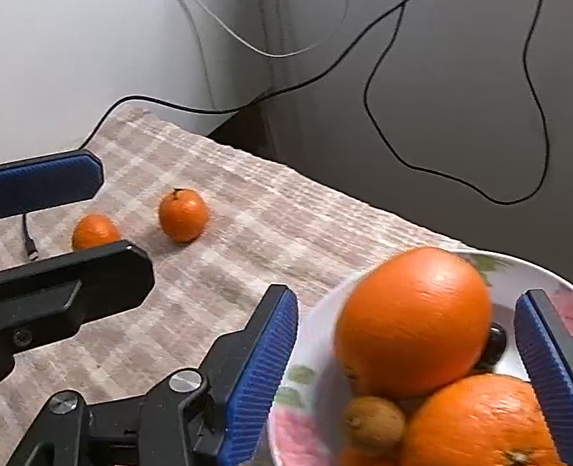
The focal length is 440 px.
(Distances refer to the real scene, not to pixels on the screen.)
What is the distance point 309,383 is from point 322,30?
19.16 inches

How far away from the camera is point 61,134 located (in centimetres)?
43.8

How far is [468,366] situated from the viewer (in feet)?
0.578

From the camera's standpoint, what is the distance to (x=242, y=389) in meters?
0.085

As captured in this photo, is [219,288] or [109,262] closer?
[109,262]

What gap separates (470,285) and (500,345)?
2.01 inches

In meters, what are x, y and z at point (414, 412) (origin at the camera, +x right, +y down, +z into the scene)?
(0.050, 0.078, 0.171)

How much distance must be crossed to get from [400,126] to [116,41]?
390 millimetres

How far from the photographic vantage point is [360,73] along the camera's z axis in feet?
1.829

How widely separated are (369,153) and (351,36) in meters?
0.189

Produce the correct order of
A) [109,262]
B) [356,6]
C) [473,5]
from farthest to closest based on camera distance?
[356,6] > [473,5] > [109,262]

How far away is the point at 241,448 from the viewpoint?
0.080 m

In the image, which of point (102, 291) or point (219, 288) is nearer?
point (102, 291)

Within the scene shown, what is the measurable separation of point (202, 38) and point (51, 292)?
20.80 inches

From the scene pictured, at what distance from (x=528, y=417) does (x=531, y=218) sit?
0.470 metres

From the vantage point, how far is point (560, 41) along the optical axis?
35.3 centimetres

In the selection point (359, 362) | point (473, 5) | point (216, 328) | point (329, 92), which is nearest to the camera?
point (359, 362)

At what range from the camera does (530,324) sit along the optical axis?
0.315 feet

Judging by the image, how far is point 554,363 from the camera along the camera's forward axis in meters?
0.078

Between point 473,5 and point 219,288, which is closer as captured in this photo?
point 219,288

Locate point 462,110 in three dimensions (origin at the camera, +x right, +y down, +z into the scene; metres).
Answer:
(0.213, -0.150, 0.494)

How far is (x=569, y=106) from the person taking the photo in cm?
39.3

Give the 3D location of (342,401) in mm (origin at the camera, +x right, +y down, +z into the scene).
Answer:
(24, 85, 210)
